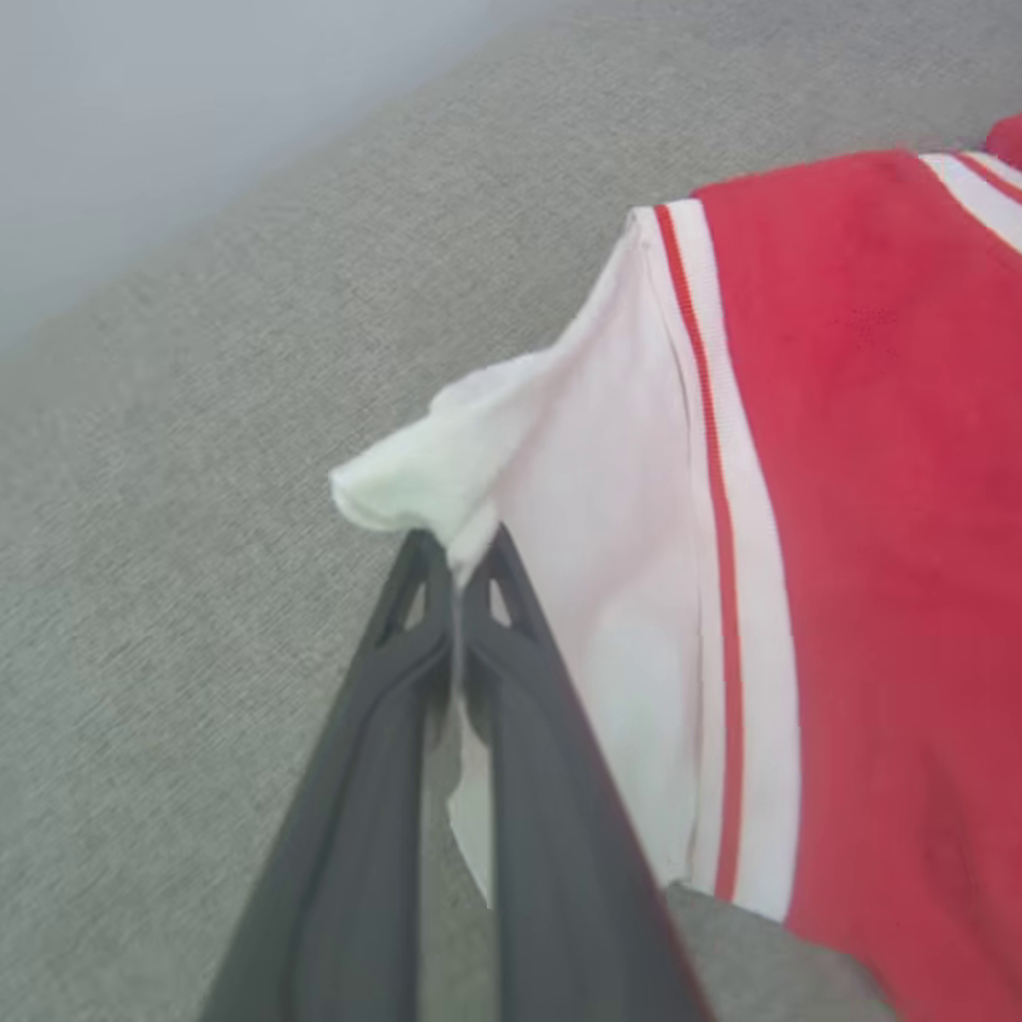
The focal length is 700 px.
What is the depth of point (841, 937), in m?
0.140
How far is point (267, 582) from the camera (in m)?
0.194
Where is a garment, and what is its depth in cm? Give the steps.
Location: (931, 463)
Opposite edges: (864, 155), (864, 961)
Size in the image = 961 - 155 = 806 px
Real size ≈ 19.1 cm
Depth = focal length * real size / size in the image = 700 * 19.1 / 806 = 16.6 cm
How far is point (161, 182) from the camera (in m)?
0.389
